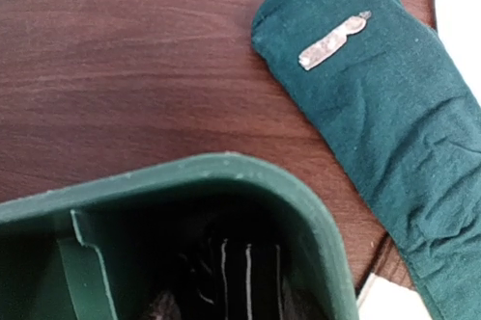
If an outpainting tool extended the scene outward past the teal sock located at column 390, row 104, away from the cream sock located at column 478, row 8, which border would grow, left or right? left
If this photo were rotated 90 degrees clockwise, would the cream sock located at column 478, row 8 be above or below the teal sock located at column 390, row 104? below
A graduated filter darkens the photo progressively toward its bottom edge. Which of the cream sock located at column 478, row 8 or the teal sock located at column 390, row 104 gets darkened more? the teal sock
